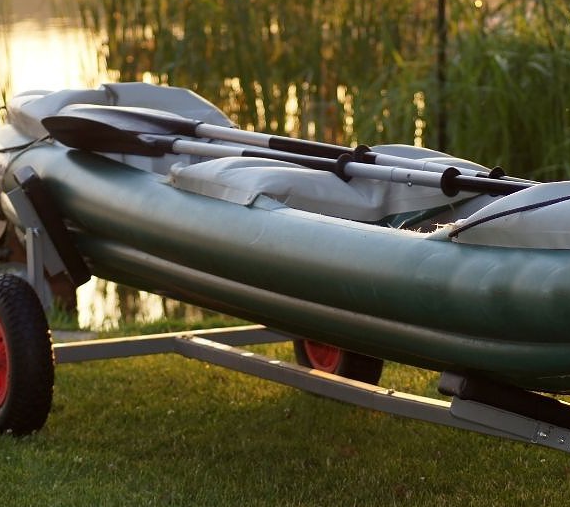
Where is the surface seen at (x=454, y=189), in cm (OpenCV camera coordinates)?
(41, -15, 554)

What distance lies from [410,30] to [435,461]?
16.0 ft

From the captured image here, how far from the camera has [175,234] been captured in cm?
595

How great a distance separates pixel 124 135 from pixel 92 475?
105 centimetres

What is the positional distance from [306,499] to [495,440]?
1.01 metres

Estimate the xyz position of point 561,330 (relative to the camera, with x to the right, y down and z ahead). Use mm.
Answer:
(551, 153, 4605)

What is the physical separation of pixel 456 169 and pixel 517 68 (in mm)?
4231

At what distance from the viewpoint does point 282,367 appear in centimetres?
627

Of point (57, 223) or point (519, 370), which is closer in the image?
point (519, 370)

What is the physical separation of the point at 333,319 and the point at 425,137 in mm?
4646

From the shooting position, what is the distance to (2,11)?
1107cm

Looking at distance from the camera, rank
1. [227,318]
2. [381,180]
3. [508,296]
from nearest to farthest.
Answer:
[508,296] → [381,180] → [227,318]

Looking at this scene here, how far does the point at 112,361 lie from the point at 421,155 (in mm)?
2247

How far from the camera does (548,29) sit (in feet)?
32.0

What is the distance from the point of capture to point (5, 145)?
7448 millimetres

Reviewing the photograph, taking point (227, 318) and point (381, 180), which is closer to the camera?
point (381, 180)

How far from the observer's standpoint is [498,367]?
4.87m

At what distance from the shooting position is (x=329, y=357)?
7.58 m

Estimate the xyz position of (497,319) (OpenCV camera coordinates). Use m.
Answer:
(0.44, 0.14, 4.74)

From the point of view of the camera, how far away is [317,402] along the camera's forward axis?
7407 millimetres

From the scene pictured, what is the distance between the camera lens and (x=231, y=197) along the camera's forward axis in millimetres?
5777

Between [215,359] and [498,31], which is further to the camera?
[498,31]

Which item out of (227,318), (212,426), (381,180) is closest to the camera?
(381,180)
